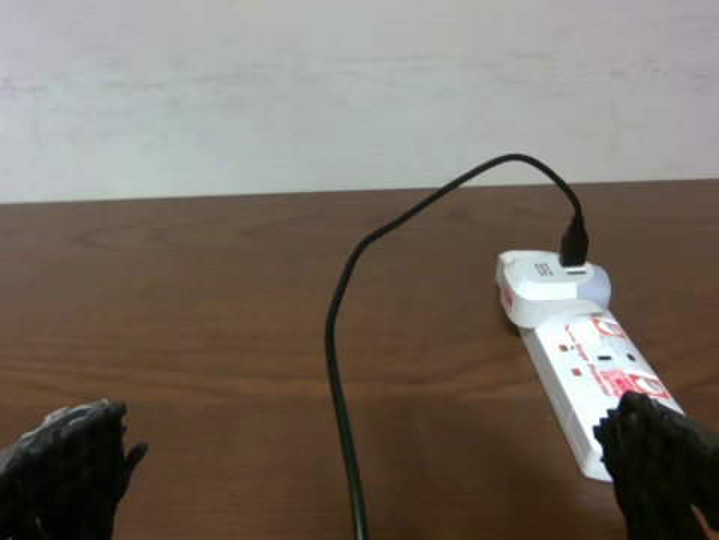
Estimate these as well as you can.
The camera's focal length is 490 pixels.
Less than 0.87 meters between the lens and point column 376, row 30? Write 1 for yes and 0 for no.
1
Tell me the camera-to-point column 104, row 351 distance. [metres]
0.374 meters
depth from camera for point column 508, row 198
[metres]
0.566 meters
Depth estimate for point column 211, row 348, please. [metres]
0.370 meters
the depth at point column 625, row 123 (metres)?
0.569 meters
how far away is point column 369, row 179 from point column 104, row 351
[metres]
0.360 meters
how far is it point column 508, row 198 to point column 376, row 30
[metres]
0.238 meters
